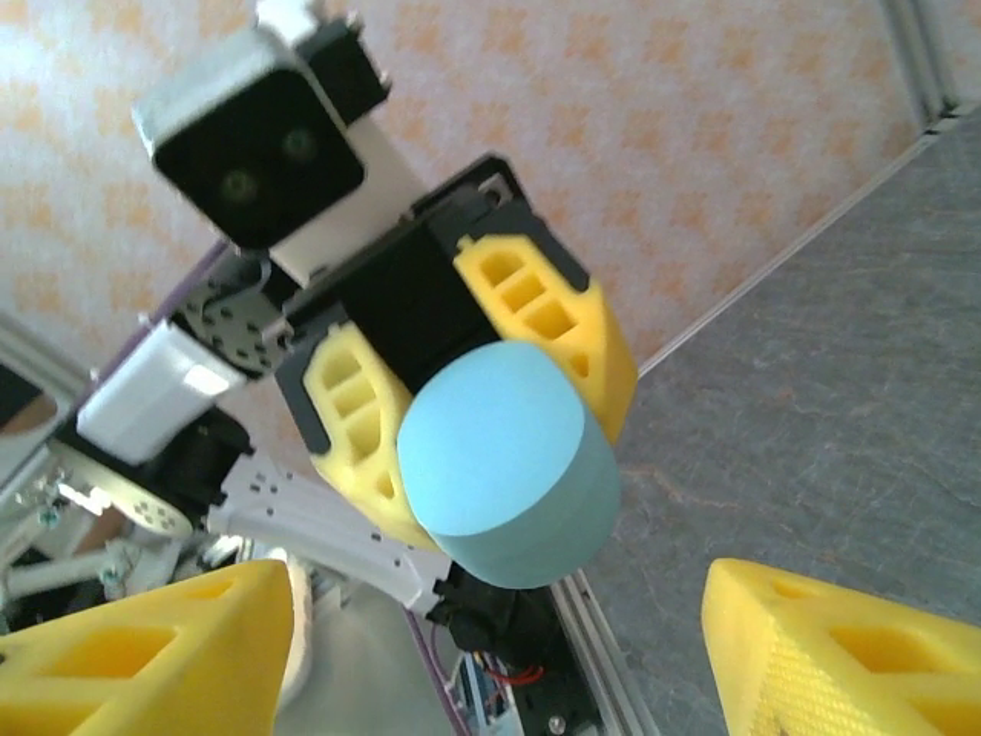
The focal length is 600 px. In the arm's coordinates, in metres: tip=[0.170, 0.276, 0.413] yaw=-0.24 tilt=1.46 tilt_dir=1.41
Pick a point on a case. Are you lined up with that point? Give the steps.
Case: at (508, 462)
Where the gripper would land, going straight down: below the image
Error right in the image: about 0.003 m
Error up in the image: about 0.025 m
Image right, in the arm's axes = (cos(yaw), sin(yaw)) = (cos(-0.24), sin(-0.24)) = (0.971, -0.238)
Image up, in the arm's axes = (-sin(yaw), cos(yaw)) = (0.238, 0.971)
Move = error right * image right + error up * image up = 0.003 * (0.971, -0.238) + 0.025 * (0.238, 0.971) = (0.009, 0.024) m
Goal = tip + move = (0.170, 0.276) + (0.009, 0.024) = (0.179, 0.300) m
Distance to move = sqrt(0.009^2 + 0.024^2) = 0.026 m
Lined up (within 0.02 m)? 0.026 >= 0.02, so no
